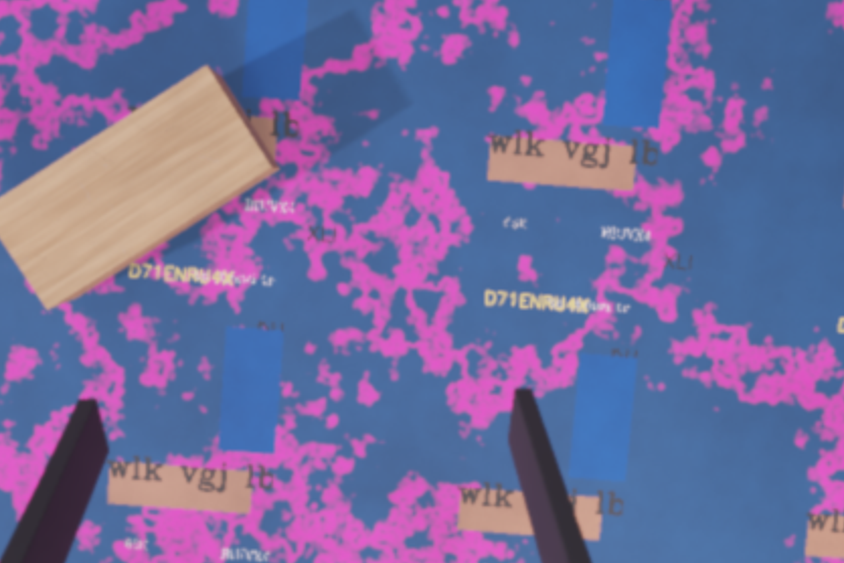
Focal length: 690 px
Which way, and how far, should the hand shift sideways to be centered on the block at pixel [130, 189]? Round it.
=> left: 8 centimetres
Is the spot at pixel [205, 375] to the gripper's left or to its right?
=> left
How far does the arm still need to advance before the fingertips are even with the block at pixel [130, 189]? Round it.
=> 15 centimetres
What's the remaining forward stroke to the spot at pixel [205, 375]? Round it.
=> 14 centimetres
